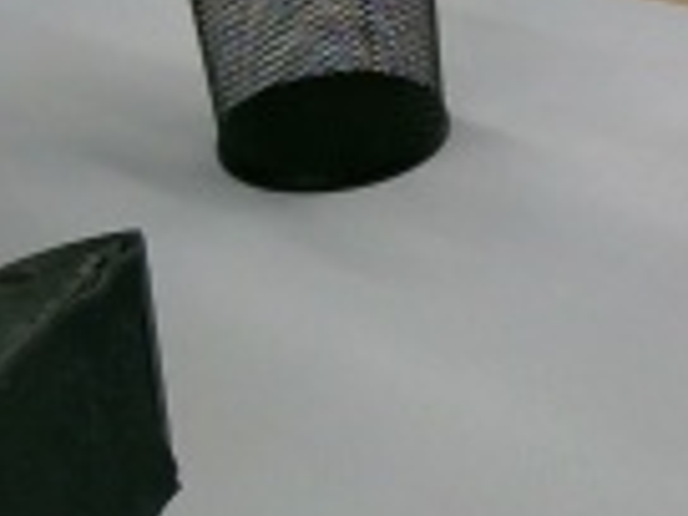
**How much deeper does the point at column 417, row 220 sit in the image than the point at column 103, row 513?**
Approximately 0.262 meters.

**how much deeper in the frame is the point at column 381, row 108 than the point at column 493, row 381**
Approximately 0.085 meters.

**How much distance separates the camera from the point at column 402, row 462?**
Approximately 0.262 meters.

